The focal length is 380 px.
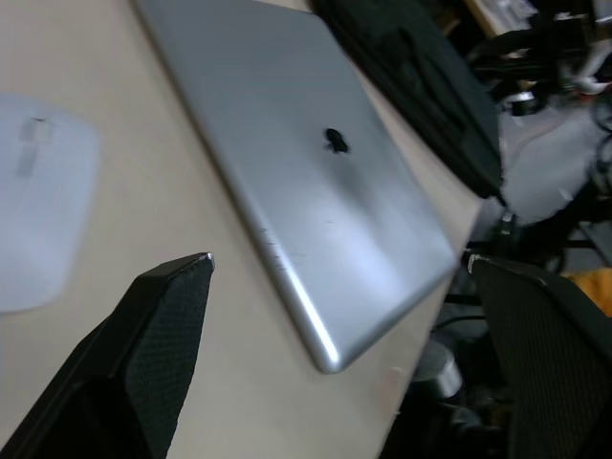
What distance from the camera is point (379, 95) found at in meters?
0.493

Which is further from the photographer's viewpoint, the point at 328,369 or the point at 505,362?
the point at 328,369

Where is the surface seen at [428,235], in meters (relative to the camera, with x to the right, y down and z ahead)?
(0.127, 0.007, 0.387)

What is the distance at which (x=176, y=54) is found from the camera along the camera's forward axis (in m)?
0.280

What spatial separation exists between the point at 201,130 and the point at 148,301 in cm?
22.5

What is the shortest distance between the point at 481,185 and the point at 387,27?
258mm

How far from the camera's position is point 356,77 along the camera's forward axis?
430mm

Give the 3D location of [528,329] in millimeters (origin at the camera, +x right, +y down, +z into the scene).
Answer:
(46, 21, 77)

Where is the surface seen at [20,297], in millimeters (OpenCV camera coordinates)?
(-121, 29, 157)

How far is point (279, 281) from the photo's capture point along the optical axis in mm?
254

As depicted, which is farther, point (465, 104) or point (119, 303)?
point (465, 104)

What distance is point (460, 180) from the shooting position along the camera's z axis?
0.534 m

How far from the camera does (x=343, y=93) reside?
0.390m

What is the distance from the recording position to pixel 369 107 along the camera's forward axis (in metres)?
0.417

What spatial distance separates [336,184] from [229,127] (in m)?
0.099

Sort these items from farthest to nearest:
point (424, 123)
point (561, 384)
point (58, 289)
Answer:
point (424, 123) → point (58, 289) → point (561, 384)

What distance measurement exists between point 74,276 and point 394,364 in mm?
225

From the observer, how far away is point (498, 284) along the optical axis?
0.090m

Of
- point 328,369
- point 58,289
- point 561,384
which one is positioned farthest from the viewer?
point 328,369

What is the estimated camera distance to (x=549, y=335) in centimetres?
7.0

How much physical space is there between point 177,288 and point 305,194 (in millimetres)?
221

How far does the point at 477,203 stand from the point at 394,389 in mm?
355

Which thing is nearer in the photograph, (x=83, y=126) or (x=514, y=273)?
(x=514, y=273)
